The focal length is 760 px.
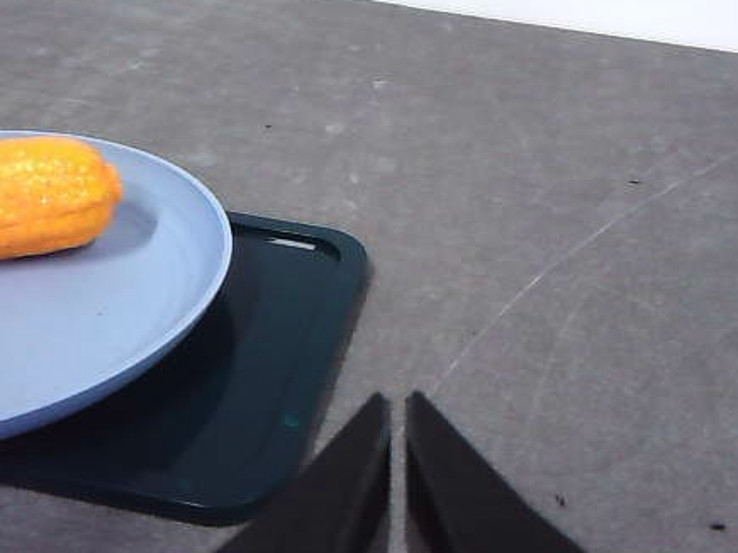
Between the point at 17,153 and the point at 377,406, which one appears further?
the point at 17,153

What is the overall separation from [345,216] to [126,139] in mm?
141

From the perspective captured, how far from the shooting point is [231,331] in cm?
31.1

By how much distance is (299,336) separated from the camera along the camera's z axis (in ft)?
1.025

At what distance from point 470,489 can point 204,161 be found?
361 millimetres

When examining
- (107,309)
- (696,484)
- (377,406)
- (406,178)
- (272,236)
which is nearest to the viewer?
(377,406)

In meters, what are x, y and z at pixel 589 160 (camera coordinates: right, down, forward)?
(0.136, -0.072, 0.465)

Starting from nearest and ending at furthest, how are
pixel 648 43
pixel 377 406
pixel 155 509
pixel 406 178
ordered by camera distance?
pixel 377 406, pixel 155 509, pixel 406 178, pixel 648 43

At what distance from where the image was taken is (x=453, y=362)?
1.015 ft

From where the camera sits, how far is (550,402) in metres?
0.296

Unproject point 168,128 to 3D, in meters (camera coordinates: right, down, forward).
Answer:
(-0.118, -0.088, 0.451)

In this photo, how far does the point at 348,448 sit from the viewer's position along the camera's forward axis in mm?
101

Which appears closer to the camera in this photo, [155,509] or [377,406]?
[377,406]

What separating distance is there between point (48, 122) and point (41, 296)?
169 mm

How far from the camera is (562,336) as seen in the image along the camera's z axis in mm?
327

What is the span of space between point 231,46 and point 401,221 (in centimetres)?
25.4

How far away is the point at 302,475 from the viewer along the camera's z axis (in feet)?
0.310

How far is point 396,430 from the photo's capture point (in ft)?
0.909

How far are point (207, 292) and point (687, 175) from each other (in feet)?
1.040

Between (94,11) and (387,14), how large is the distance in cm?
24.0

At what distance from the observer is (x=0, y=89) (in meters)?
0.471

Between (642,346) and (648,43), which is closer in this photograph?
(642,346)

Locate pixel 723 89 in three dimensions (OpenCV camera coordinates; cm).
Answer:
(27.6, -14.6, 58.2)
